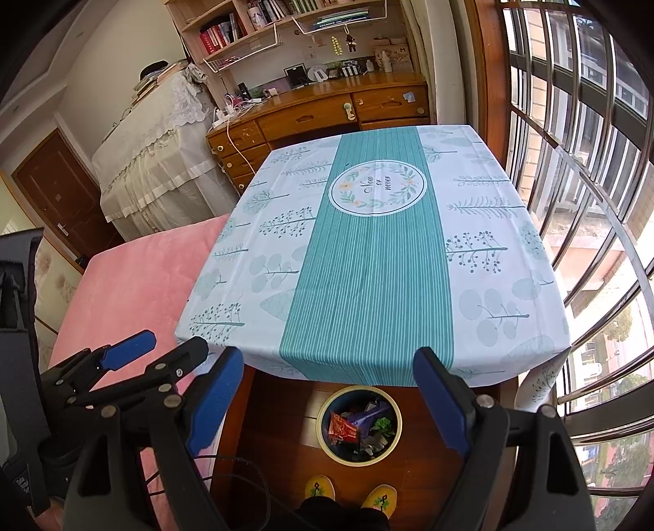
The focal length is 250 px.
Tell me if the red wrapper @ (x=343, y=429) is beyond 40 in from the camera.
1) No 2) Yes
1) No
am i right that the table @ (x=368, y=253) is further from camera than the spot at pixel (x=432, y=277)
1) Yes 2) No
1) Yes
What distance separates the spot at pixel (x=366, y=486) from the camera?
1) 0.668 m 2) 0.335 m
1) 0.668 m
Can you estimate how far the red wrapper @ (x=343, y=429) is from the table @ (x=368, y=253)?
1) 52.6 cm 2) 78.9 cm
1) 52.6 cm
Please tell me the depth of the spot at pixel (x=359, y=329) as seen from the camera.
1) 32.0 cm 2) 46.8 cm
1) 32.0 cm
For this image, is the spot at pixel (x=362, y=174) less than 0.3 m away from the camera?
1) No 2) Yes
1) No
